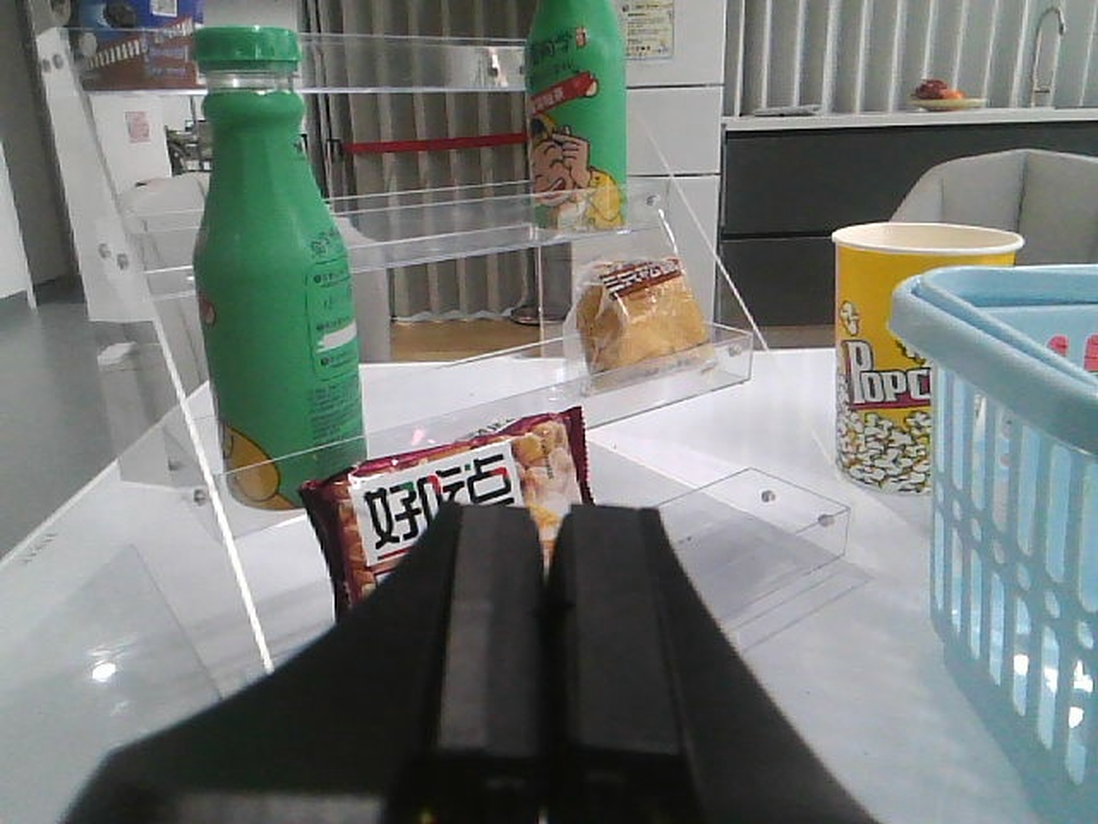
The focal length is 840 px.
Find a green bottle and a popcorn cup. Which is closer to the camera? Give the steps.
Green bottle: at (271, 273), depth ≈ 35.1 cm
Popcorn cup: at (882, 381), depth ≈ 57.6 cm
Comparison: 35.1 < 57.6
Closer: green bottle
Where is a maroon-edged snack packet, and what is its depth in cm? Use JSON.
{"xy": [371, 510], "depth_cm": 35.1}
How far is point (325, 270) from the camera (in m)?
0.362
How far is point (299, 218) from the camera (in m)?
0.356
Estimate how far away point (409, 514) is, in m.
0.359
